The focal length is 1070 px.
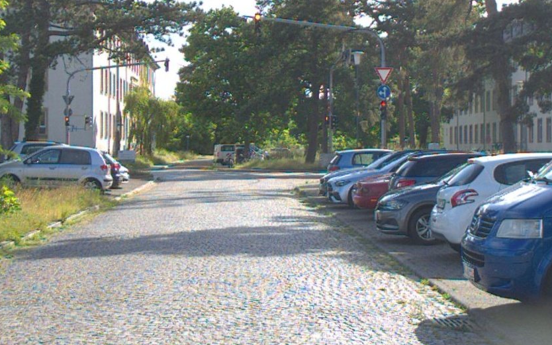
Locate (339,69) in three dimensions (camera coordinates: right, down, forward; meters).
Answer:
(4.40, -6.73, 73.60)

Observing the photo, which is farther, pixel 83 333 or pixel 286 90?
pixel 286 90

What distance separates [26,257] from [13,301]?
4.73 metres

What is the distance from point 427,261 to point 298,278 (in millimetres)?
3449

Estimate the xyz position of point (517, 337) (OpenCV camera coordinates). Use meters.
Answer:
(2.13, 1.38, 9.51)

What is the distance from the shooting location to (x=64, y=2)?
5123cm

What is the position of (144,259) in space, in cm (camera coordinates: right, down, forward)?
(-181, 114, 1473)

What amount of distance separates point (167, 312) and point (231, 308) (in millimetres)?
734

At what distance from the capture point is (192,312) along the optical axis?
32.9 ft

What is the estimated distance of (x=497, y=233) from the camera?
401 inches

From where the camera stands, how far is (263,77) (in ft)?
250

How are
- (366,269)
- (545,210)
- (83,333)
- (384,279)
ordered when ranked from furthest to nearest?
1. (366,269)
2. (384,279)
3. (545,210)
4. (83,333)

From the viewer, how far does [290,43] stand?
77416mm

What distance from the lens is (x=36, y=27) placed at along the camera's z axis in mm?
52064

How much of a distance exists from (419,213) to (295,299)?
7464 millimetres

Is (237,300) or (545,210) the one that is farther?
(237,300)

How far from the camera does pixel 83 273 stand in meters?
13.2

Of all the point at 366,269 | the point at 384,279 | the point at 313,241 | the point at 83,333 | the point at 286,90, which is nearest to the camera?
the point at 83,333

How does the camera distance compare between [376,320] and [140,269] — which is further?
[140,269]

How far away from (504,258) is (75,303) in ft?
13.8

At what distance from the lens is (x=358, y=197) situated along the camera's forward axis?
78.9 ft

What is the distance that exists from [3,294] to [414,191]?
861 cm

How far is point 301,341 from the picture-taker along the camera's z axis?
8831 mm
